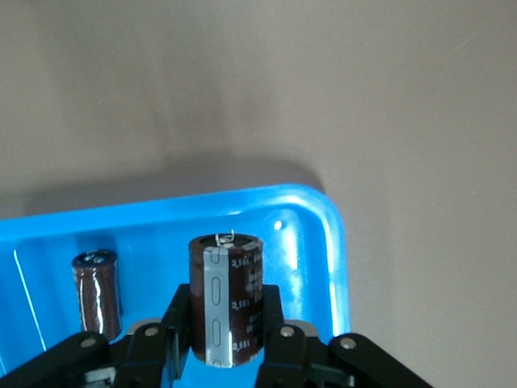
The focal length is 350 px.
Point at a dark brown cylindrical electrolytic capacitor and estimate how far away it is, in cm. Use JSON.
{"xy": [225, 261], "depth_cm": 12.7}
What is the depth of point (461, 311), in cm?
27.8
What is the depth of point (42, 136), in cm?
24.0
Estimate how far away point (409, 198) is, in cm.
25.4
